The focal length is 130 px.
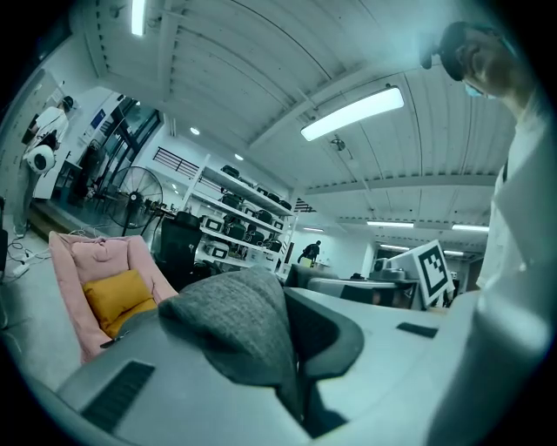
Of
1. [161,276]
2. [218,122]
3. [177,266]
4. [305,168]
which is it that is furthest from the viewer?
[305,168]

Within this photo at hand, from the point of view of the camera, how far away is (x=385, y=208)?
2939mm

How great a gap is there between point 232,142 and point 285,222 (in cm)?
195.6

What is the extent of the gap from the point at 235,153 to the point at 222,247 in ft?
6.40

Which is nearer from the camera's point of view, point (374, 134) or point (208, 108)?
point (374, 134)

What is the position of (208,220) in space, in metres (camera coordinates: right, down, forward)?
(-1.074, -0.016, 1.891)

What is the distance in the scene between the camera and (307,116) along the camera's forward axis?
1.53 metres

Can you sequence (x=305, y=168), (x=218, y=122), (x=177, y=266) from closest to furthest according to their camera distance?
(x=177, y=266), (x=218, y=122), (x=305, y=168)

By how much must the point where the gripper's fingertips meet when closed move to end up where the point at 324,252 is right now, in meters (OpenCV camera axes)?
(2.066, 1.314, 5.537)

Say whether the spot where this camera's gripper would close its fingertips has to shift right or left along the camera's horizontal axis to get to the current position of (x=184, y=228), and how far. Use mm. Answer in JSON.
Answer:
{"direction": "left", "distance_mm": 1133}

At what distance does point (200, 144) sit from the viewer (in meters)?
6.04

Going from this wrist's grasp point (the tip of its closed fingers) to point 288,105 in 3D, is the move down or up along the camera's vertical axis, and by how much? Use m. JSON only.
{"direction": "up", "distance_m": 1.642}

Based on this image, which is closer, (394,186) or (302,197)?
(394,186)

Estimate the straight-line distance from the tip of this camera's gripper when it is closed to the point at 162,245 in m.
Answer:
1.63

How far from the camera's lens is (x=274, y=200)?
2.61m

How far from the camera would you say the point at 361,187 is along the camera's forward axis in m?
2.40

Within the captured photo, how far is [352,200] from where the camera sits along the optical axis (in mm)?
3291

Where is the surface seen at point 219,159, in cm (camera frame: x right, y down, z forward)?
(-296.3, -315.7, 600.4)

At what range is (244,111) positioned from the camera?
171.9 centimetres

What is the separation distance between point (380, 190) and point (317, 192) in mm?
1509

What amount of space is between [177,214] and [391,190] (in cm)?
341.7

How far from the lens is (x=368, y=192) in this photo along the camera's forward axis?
2296 mm

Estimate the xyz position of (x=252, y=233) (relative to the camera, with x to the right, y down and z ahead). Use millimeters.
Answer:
(-455, 218, 2334)

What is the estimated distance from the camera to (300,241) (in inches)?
257.74

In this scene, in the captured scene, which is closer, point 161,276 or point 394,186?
point 161,276

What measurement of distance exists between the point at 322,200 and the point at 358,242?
2.54m

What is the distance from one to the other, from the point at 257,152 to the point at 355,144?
1.87 meters
